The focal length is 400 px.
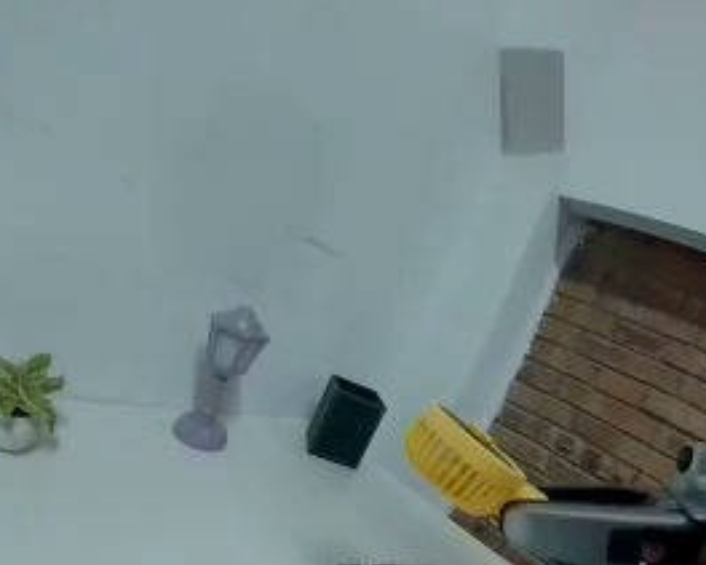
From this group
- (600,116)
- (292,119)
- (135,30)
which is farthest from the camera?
(600,116)

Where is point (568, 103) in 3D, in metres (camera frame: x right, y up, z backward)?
(0.435, 0.385, -0.773)

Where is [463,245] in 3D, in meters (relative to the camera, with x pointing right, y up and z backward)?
(0.248, 0.088, -0.904)

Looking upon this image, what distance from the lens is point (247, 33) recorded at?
0.477 m

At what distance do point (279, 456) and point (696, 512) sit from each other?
0.514 m

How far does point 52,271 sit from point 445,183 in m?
0.686

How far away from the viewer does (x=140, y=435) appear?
17.23 inches

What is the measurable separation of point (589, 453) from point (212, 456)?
785 millimetres

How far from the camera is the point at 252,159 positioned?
53.3 centimetres

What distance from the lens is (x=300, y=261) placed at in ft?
2.067

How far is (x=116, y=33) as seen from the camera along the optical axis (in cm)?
37.8

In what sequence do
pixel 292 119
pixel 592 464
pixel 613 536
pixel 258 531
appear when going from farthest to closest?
1. pixel 592 464
2. pixel 292 119
3. pixel 258 531
4. pixel 613 536

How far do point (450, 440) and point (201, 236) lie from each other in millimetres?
415

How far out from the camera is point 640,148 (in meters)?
0.764

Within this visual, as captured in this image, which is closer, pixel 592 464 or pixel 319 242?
pixel 319 242

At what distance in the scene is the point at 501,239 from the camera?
0.859 m

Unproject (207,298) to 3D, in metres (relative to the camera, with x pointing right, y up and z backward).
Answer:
(-0.199, -0.018, -0.538)

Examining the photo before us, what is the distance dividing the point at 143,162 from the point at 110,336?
0.693 feet

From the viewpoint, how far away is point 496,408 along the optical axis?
3.066ft

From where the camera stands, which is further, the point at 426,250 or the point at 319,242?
the point at 426,250

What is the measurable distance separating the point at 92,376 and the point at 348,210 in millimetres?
449

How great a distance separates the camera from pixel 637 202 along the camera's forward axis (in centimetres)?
74.3

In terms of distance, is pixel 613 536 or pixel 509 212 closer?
pixel 613 536
